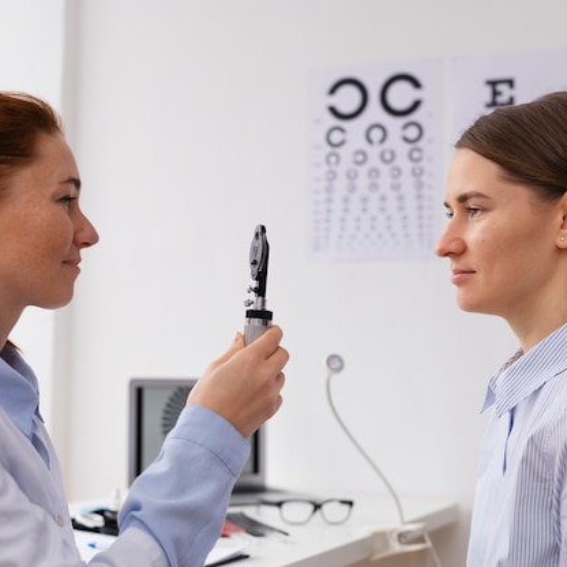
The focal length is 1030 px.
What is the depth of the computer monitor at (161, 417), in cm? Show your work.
Edge pixels: (128, 436), (264, 436)
Real size ≈ 33.8 cm
Size in pixels = 264 - 128 = 136 px
Distance from the camera = focal length * real size / size in pixels = 1030 * 33.8 / 136 = 256.0 cm
